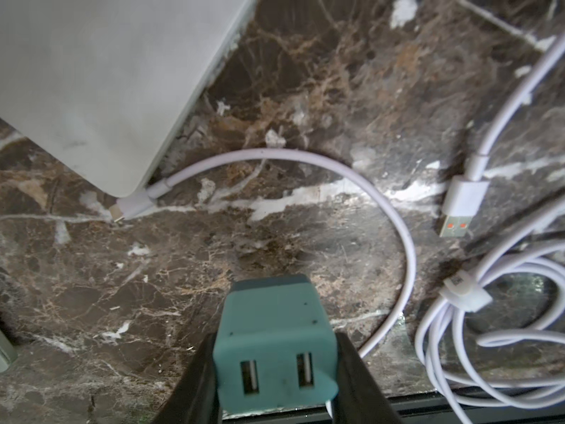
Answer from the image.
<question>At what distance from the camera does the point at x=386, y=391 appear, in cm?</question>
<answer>17.6 centimeters</answer>
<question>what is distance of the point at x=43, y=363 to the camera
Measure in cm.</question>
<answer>17.0 centimeters</answer>
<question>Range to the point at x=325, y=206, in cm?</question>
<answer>11.7 centimeters</answer>
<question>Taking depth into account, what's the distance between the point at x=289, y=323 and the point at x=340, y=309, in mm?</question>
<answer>73 millimeters</answer>
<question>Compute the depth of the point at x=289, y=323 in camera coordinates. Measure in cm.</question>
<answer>8.0 centimeters</answer>
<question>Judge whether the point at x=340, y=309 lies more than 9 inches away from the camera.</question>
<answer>No</answer>
